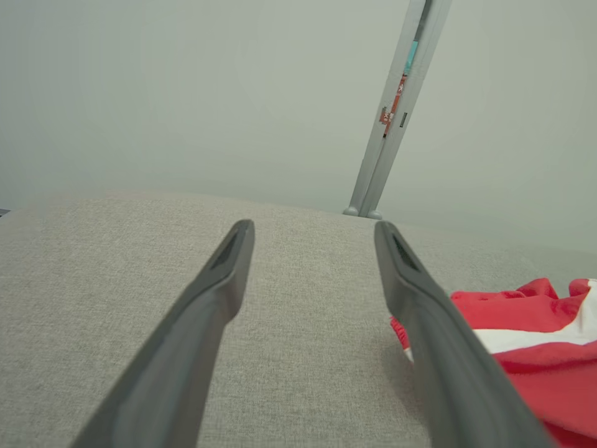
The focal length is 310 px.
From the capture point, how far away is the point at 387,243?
0.092 metres

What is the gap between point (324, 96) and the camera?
2.152 ft

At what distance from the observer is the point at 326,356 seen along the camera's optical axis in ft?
0.802

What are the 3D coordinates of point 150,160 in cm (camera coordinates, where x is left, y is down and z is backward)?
(35.5, -15.2, -72.6)

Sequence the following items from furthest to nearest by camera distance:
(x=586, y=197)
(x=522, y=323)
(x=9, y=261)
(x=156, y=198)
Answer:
(x=586, y=197), (x=156, y=198), (x=9, y=261), (x=522, y=323)

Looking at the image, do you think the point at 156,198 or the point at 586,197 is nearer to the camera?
the point at 156,198

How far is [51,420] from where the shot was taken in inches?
7.01

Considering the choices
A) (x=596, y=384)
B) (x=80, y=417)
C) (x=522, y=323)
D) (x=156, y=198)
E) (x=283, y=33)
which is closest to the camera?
(x=80, y=417)

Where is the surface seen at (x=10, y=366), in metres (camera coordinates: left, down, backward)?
(0.192, 0.095, -0.199)

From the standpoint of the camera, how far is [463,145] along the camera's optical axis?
0.717 m

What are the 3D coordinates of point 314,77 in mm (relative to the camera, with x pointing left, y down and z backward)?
(-35, -315, -637)

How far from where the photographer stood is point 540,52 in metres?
0.613

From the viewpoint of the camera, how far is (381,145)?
2.357 ft

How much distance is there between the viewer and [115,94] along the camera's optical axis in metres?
0.649

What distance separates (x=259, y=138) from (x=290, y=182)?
0.131m

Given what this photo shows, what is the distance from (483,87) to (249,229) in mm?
763

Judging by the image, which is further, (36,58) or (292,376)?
(36,58)

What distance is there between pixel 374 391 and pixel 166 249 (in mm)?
238

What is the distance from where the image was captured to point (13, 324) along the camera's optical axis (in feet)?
0.737

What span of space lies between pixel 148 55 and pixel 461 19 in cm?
64.6

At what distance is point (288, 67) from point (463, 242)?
1.580 feet

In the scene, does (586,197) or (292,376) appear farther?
(586,197)

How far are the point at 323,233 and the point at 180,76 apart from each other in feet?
1.602
